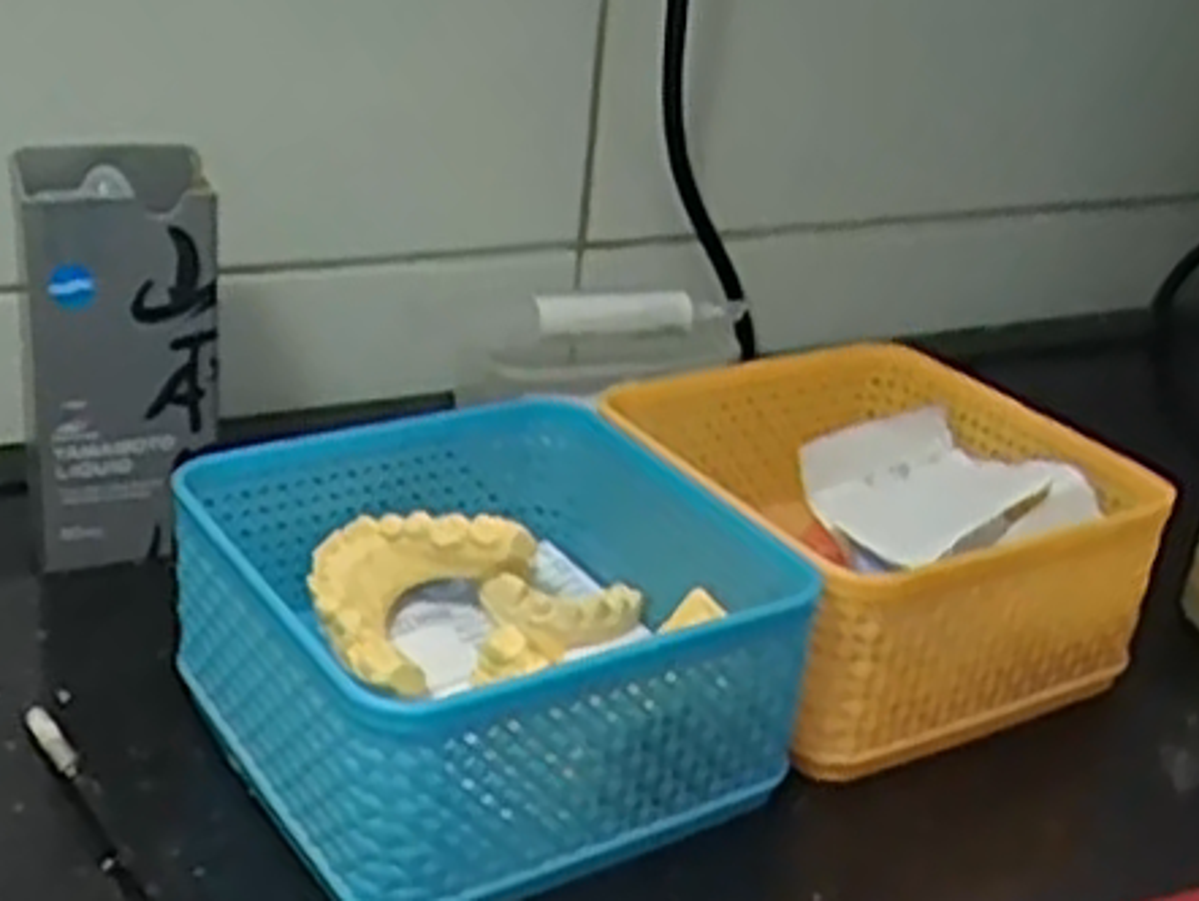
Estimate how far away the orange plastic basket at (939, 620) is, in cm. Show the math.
Edge pixels: (603, 394), (1128, 664)
True size ≈ 18.0 cm
Size in the image = √((1128 − 603)² + (664 − 394)²) = 590 px
Focal length ≈ 1560 px
Depth = focal length × true size ÷ size in the image = 1560 × 18.0 ÷ 590 = 47.6 cm
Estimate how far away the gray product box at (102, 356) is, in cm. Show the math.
Edge pixels: (113, 143), (137, 561)
True size ≈ 13.1 cm
Size in the image = √((137 − 113)² + (561 − 143)²) = 419 px
Depth = focal length × true size ÷ size in the image = 1560 × 13.1 ÷ 419 = 48.8 cm
